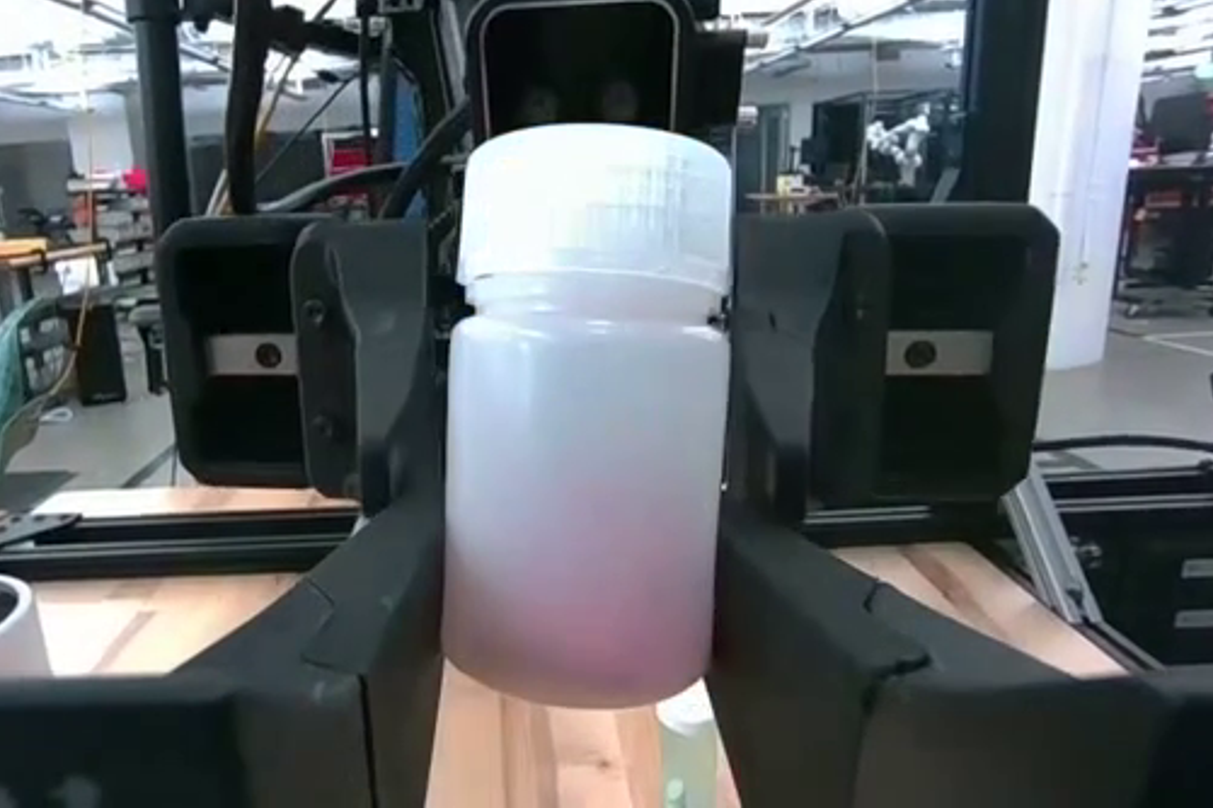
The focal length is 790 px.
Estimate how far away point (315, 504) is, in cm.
65.6
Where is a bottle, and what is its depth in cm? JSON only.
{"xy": [594, 267], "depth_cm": 8.1}
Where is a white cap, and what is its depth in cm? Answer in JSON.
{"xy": [594, 199], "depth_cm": 8.1}
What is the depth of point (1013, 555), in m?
0.51
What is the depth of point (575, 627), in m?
0.08
